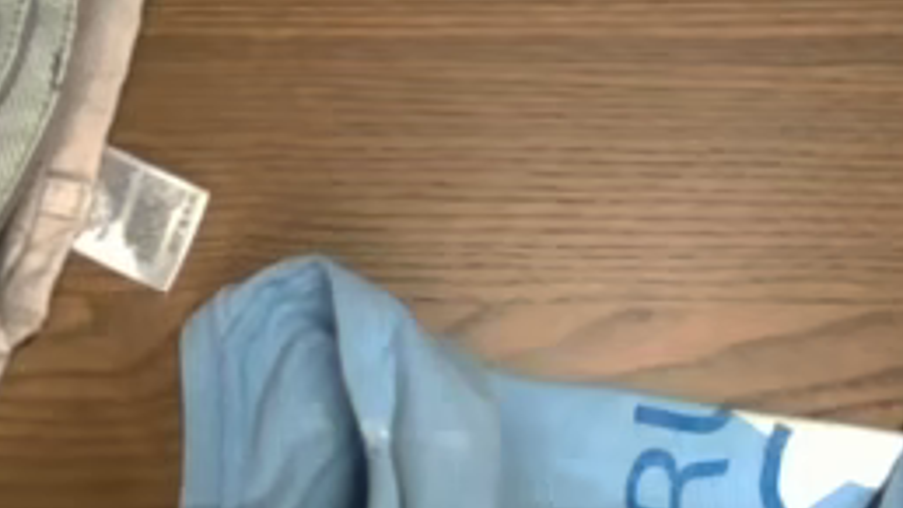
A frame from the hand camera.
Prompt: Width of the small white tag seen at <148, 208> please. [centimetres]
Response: 3.5

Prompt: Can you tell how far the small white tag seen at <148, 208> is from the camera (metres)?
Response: 0.379

